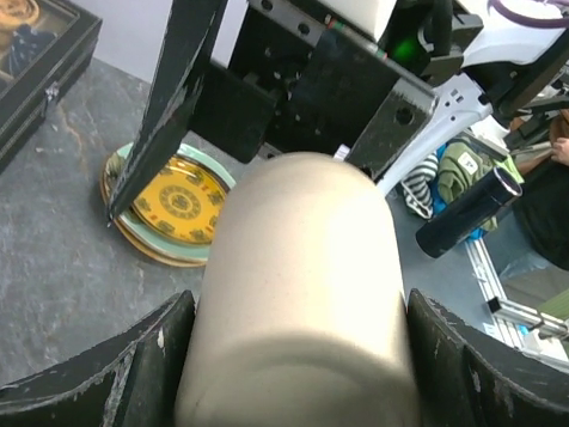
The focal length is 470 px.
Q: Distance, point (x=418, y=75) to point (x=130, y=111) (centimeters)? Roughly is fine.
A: 51 cm
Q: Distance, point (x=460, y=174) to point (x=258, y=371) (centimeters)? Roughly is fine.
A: 94 cm
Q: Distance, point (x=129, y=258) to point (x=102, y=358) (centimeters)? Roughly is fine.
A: 48 cm
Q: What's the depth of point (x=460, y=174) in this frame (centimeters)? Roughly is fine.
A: 96 cm
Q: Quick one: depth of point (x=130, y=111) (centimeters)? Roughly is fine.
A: 71 cm
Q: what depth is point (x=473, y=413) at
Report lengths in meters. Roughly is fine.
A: 0.08 m
